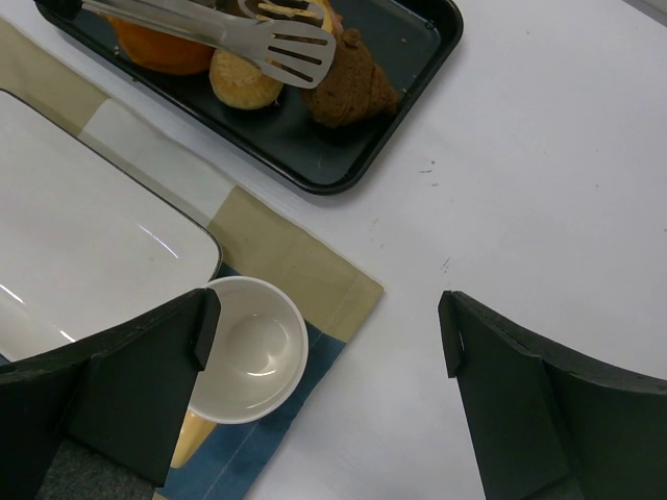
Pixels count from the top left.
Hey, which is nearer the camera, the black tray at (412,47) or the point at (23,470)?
The point at (23,470).

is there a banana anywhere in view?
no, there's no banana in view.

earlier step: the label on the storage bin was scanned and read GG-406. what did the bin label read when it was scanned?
it read GG-406

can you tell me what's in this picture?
a white table with a black tray of bread and metal tongs, a white dish and a white cup on a striped cloth, and dark gripper jaws at the bottom.

